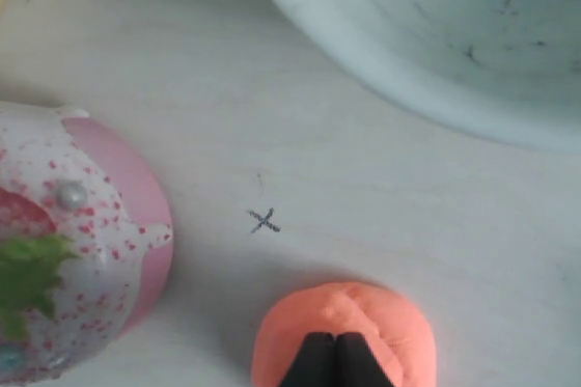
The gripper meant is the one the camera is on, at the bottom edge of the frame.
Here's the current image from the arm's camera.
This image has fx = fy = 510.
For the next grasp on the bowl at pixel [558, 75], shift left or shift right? right
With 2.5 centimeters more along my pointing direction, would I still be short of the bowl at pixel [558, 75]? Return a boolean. False
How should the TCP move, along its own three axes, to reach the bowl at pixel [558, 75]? 4.7 centimeters right, then 6.6 centimeters up, then 1.2 centimeters forward
